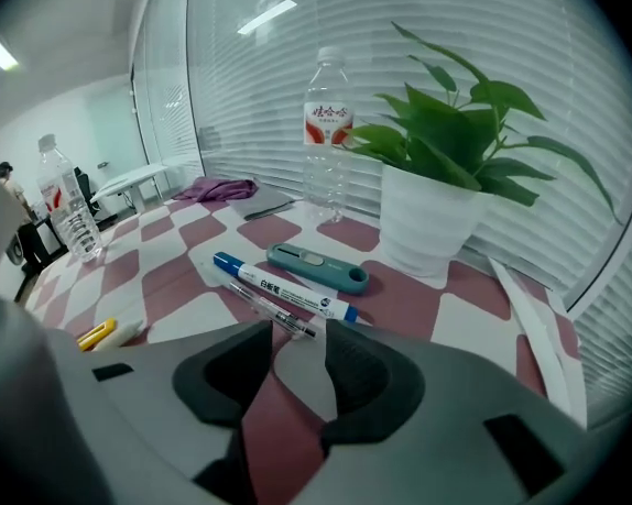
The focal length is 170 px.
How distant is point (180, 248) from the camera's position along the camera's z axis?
0.613 ft

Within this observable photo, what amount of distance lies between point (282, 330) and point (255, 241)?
0.412 feet

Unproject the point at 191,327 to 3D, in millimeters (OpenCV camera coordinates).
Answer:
(-101, 64, 110)

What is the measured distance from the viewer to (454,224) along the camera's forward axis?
110mm

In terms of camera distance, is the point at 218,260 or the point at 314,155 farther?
the point at 314,155

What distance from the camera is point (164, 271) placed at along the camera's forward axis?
15.2cm

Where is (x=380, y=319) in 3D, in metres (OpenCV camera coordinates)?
(0.052, 0.054, 0.127)

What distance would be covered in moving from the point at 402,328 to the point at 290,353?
0.087m

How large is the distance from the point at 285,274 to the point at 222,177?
22.20 inches

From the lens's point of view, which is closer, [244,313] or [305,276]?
[244,313]

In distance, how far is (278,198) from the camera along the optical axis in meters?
0.307

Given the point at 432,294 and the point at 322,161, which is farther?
the point at 322,161

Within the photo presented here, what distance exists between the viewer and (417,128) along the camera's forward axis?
0.281ft

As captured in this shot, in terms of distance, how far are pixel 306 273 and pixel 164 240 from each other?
23.4cm

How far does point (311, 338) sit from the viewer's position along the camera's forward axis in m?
0.115

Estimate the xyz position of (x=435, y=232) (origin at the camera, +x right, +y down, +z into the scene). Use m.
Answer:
(0.098, -0.015, 0.121)

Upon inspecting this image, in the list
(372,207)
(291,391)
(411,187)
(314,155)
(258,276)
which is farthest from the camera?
(372,207)

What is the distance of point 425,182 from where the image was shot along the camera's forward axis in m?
0.101

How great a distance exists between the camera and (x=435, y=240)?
125 mm

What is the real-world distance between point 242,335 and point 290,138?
35.9 cm

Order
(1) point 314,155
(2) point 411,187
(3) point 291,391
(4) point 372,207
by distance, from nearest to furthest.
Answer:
1. (3) point 291,391
2. (2) point 411,187
3. (1) point 314,155
4. (4) point 372,207

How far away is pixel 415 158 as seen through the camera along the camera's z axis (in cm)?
10.4

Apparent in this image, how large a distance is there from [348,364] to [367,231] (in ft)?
0.599
